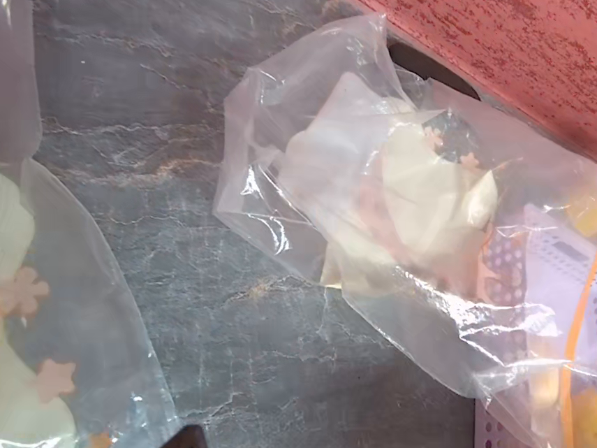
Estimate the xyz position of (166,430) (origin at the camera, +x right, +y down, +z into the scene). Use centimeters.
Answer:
(-7.7, 12.3, 35.4)

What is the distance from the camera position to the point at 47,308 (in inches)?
13.57

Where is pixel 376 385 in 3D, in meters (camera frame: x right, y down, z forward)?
(0.073, 0.136, 0.435)

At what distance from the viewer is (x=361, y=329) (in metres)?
0.443

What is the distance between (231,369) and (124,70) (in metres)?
0.230

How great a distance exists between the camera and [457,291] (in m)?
0.379

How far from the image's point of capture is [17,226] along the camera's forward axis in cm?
35.0

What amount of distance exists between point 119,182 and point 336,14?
0.307 metres

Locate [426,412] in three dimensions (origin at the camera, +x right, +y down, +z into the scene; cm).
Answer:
(12.4, 16.9, 45.2)

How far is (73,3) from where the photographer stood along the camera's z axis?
407mm

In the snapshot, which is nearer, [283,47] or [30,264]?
[30,264]

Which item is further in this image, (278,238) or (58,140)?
(278,238)

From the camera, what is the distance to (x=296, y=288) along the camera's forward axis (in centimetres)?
42.5

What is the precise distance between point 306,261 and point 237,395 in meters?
0.113

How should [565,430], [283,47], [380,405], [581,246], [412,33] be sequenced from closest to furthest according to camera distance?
[565,430], [581,246], [380,405], [283,47], [412,33]

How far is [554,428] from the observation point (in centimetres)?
34.6

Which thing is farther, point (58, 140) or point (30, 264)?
point (58, 140)

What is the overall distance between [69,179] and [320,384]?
0.755 feet

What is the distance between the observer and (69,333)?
1.135 ft

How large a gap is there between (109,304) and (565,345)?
0.337 m

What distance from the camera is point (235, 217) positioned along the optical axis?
41.8 cm

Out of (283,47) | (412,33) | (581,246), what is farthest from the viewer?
(412,33)

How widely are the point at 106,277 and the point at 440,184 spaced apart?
0.260 metres
